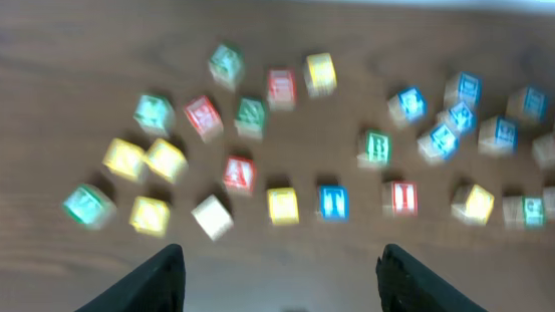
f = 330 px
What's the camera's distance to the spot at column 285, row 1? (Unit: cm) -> The spot at column 285, row 1 sits 43.5 centimeters from the camera.
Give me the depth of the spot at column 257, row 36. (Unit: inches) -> From the lens, the spot at column 257, row 36 is about 16.5 inches away.
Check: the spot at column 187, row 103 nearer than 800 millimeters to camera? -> Yes.
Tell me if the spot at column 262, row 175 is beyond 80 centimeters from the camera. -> No.
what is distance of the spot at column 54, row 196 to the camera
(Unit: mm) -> Along the camera's viewing axis, the spot at column 54, row 196 is 355 millimeters out.
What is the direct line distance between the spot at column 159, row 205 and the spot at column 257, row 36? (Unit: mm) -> As the crow flies, the spot at column 159, row 205 to the spot at column 257, row 36 is 241 millimeters.
